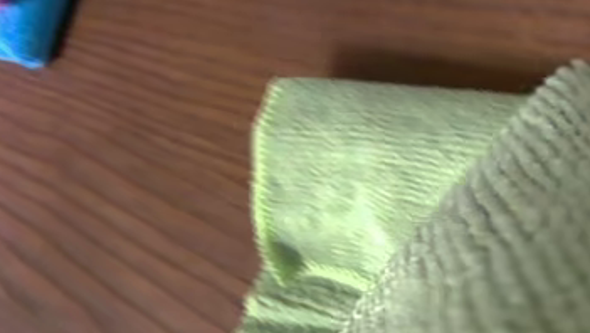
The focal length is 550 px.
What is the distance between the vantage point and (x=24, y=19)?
26.2 cm

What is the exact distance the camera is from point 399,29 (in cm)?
18.0

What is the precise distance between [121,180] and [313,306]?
0.380ft

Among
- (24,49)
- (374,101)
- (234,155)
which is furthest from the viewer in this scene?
(24,49)

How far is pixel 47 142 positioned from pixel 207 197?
103 millimetres

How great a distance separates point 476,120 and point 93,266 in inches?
7.19

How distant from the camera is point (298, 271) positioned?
0.573ft

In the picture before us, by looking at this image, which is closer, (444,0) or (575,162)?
(575,162)

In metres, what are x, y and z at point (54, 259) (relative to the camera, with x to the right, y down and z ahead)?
(-0.108, 0.043, 0.264)

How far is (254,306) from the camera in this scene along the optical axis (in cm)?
17.9

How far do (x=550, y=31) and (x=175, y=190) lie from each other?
150mm

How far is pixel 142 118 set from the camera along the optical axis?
9.57 inches

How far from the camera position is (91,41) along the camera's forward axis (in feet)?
0.876

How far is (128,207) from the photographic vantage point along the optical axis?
0.241 meters

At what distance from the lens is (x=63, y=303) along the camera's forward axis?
10.15 inches

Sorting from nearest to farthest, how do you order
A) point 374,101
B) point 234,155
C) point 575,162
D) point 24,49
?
point 575,162
point 374,101
point 234,155
point 24,49

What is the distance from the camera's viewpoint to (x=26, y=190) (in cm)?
28.2

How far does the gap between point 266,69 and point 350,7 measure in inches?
1.53

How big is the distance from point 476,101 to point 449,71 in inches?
1.13

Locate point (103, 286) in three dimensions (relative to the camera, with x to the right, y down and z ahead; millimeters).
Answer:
(-81, 52, 244)

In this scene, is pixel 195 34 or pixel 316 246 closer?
pixel 316 246

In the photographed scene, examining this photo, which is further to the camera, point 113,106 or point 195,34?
point 113,106

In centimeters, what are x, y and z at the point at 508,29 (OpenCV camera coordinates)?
(6.4, -4.1, 16.0)
